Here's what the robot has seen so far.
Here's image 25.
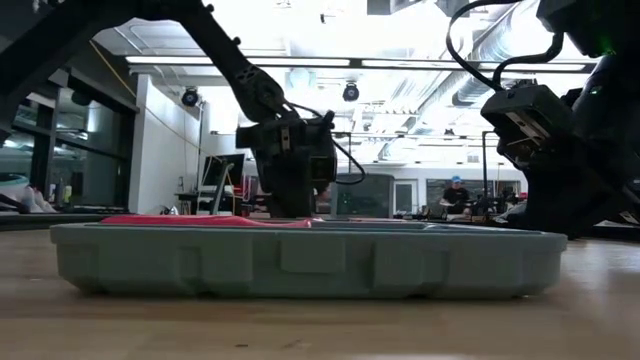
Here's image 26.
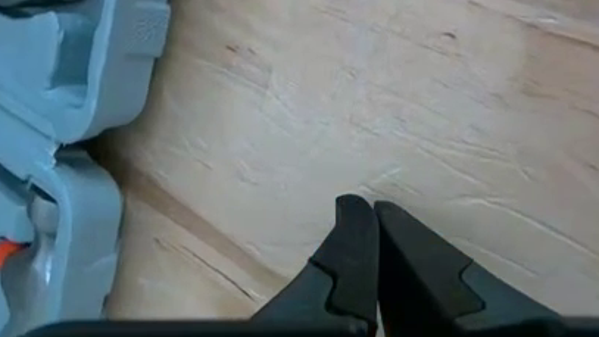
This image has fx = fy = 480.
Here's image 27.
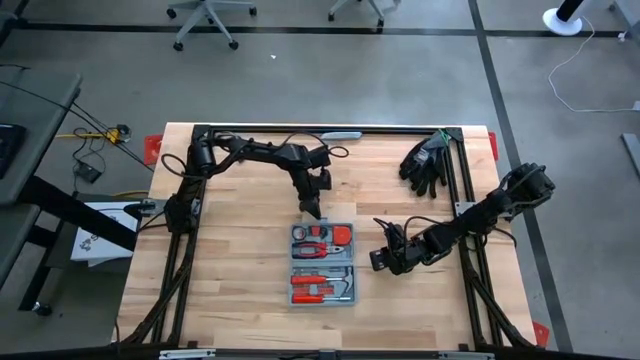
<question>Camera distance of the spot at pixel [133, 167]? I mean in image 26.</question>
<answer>The distance between the lens and the spot at pixel [133, 167] is 6.1 inches.</answer>
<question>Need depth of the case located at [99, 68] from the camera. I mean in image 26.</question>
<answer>As far as I can tell, the case located at [99, 68] is 4.6 inches from the camera.</answer>
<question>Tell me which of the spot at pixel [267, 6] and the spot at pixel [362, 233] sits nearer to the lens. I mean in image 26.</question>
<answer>Of the spot at pixel [267, 6] and the spot at pixel [362, 233], the camera is closer to the spot at pixel [362, 233].</answer>
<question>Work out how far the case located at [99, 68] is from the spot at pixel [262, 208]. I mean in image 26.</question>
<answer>The estimated distance from the spot at pixel [262, 208] to the case located at [99, 68] is 2.1 inches.</answer>
